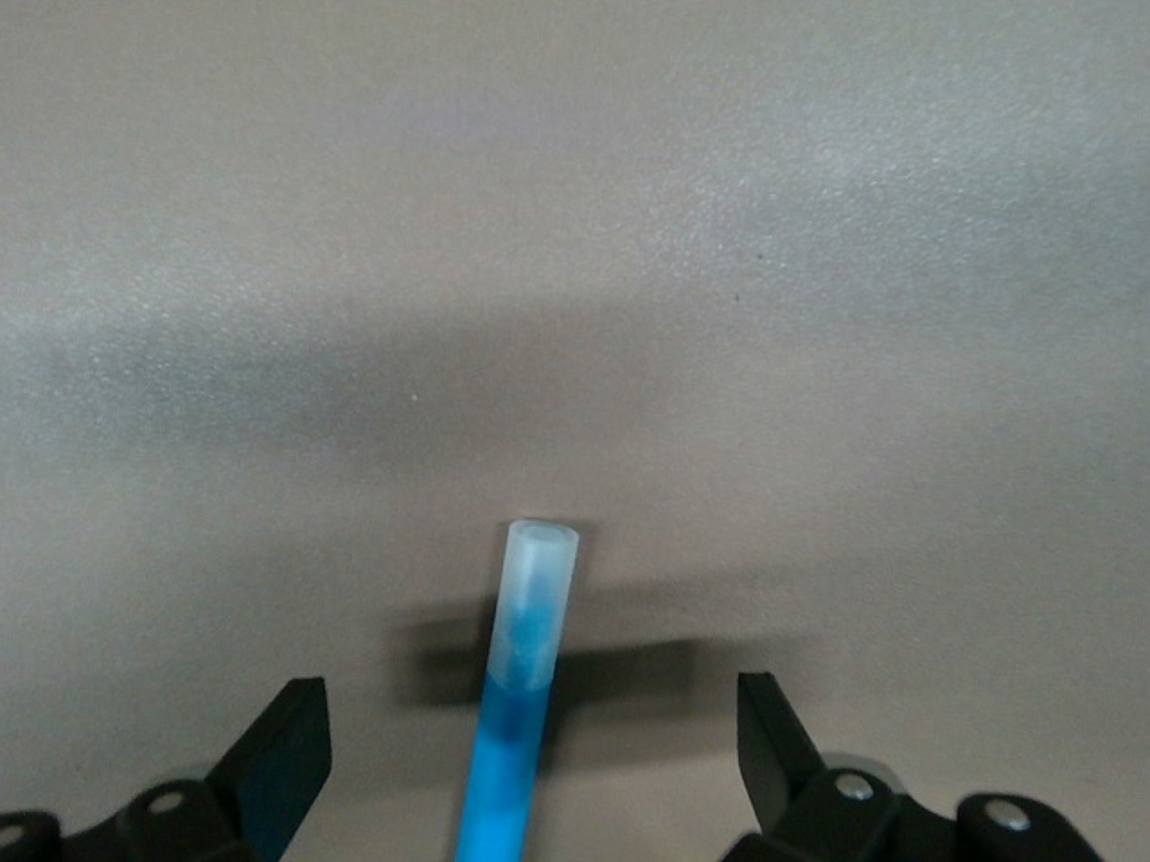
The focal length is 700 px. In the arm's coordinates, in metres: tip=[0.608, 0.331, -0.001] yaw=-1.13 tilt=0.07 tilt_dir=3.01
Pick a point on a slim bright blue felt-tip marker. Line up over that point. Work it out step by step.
Slim bright blue felt-tip marker: pixel (516, 703)
Going straight down, the gripper lands at: (533, 686)
Gap right in the image ≈ -0.002 m
Gap up in the image ≈ 0.004 m
Image right, in the arm's axes = (cos(yaw), sin(yaw)) = (cos(-1.13), sin(-1.13)) = (0.427, -0.904)
Image up, in the arm's axes = (-sin(yaw), cos(yaw)) = (0.904, 0.427)
Move = gap right × image right + gap up × image up = -0.002 × (0.427, -0.904) + 0.004 × (0.904, 0.427) = (0.003, 0.004) m
Goal = tip + move = (0.608, 0.331) + (0.003, 0.004) = (0.611, 0.335) m
Distance to move = √(0.003² + 0.004²) = 0.005 m
Lined up before the move (within 0.02 m)? 0.005 < 0.02, so yes
